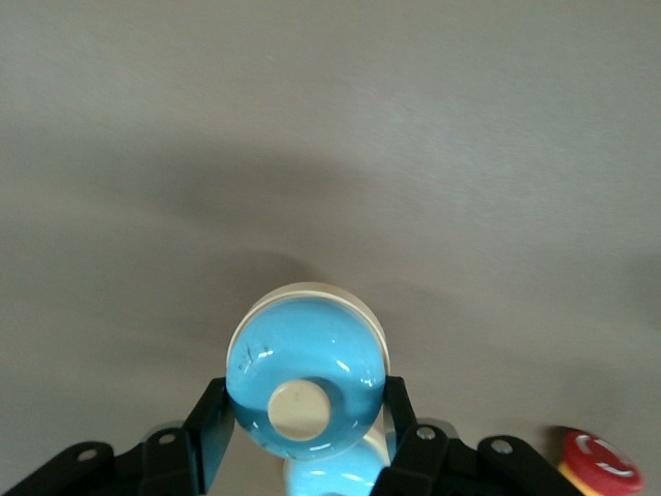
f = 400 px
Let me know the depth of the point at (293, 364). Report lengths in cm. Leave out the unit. 12.8
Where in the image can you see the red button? (601, 461)
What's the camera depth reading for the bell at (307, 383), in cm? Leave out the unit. 12.4
